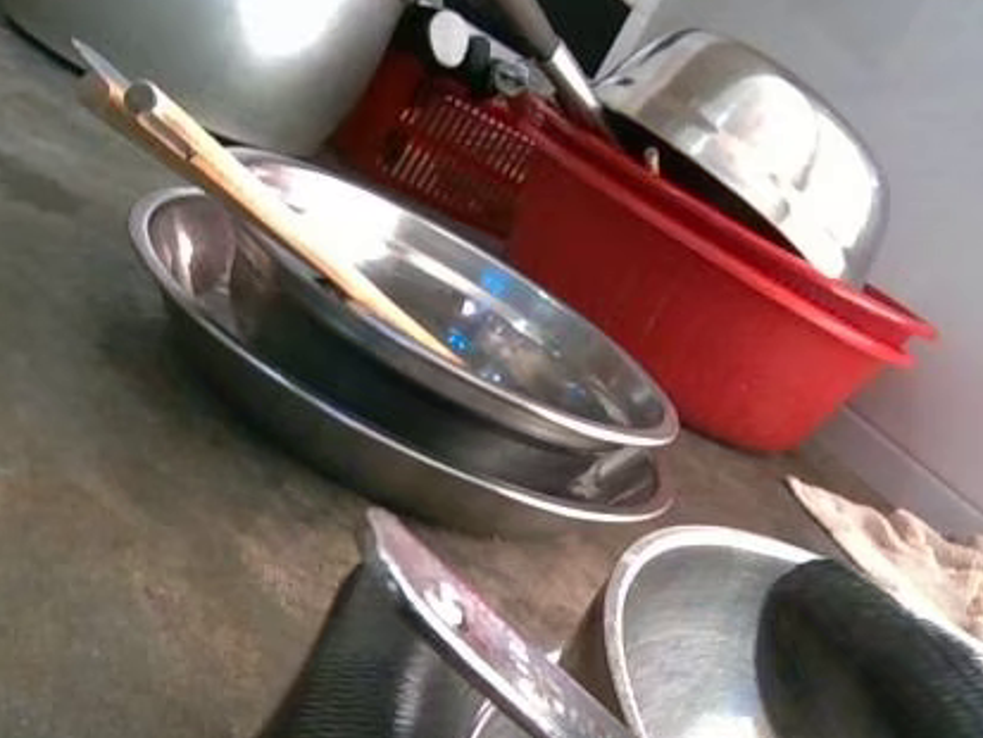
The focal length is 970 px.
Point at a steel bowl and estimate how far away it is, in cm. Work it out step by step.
Location: (700, 91)
Endpoints: (635, 53), (883, 226)
Size in the image = √((883 - 635)² + (226 - 53)²) = 302 px
Real size ≈ 17.4 cm
Distance from the camera = focal length · real size / size in the image = 970 · 17.4 / 302 = 55.9 cm
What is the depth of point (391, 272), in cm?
33.6
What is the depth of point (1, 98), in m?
0.393
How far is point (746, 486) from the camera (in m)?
0.503
